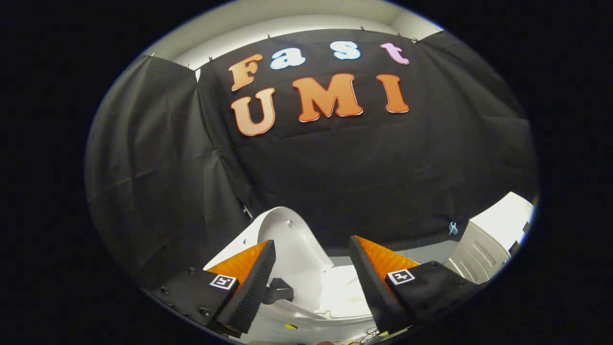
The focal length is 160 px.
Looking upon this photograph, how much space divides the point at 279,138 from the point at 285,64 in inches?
24.99

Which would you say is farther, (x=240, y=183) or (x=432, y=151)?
(x=240, y=183)

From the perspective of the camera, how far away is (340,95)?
0.812 metres

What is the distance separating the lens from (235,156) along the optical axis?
1.041m

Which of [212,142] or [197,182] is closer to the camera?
[197,182]

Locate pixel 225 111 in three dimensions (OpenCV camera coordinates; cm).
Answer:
(-64.6, -58.3, 95.2)

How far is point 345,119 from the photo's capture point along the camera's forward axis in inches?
33.47

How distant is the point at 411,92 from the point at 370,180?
2.519ft

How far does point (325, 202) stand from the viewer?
1.036 metres

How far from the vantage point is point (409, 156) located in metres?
0.845

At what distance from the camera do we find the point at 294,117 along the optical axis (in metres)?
0.885

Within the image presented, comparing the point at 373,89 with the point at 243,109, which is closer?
the point at 373,89

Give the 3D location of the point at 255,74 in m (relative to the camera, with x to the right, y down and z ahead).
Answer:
(-0.407, -0.874, 0.837)

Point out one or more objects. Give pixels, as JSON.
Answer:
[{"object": "white toilet lid", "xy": [287, 239]}]

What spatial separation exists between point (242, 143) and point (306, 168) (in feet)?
1.646

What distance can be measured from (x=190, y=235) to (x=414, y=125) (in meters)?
1.550

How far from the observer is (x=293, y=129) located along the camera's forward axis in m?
0.908

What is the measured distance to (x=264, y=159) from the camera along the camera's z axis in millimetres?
1004
